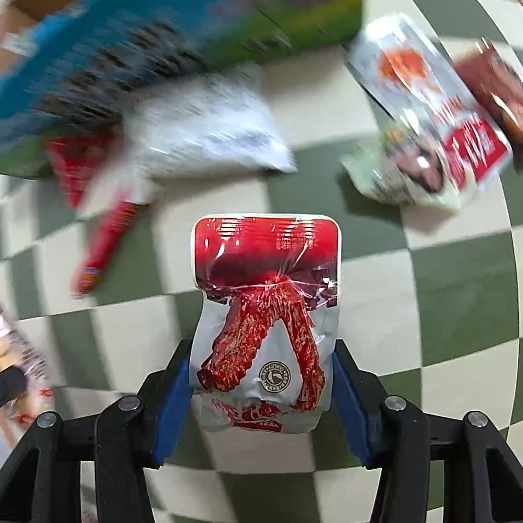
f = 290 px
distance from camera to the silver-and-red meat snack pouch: 11 cm
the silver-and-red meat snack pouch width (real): 5 cm
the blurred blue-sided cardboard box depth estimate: 12 cm
